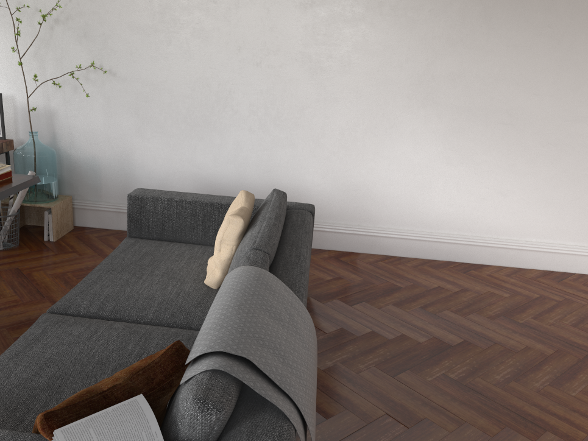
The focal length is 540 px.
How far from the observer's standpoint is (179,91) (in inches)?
173

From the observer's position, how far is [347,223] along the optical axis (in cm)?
465

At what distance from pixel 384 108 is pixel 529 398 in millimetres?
2433

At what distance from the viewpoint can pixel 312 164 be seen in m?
4.51

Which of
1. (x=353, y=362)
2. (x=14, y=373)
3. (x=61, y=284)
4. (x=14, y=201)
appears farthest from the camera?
(x=14, y=201)

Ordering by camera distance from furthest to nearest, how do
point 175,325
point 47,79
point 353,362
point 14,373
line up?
point 47,79 > point 353,362 > point 175,325 > point 14,373

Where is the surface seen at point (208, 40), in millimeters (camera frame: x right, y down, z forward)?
(-676, -1416, 4268)

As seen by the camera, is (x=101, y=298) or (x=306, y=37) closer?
(x=101, y=298)

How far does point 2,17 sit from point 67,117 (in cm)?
90

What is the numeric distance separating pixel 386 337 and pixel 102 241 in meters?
2.50

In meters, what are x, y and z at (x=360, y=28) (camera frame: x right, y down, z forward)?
(0.51, -1.47, 4.18)

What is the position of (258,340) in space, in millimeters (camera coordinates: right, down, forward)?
(-110, 368, 1651)

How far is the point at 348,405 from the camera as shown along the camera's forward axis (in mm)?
2618

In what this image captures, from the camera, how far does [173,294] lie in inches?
108

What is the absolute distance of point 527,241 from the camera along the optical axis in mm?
4587

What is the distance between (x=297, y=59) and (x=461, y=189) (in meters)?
1.71

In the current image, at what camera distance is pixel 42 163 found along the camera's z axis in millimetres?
4242

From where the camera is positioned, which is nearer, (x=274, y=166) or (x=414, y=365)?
(x=414, y=365)

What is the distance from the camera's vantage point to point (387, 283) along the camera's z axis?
13.4ft

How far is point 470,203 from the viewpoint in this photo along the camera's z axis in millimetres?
4530

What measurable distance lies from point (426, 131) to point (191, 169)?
1969mm

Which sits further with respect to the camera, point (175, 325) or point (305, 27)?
point (305, 27)

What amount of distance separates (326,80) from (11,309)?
2783mm
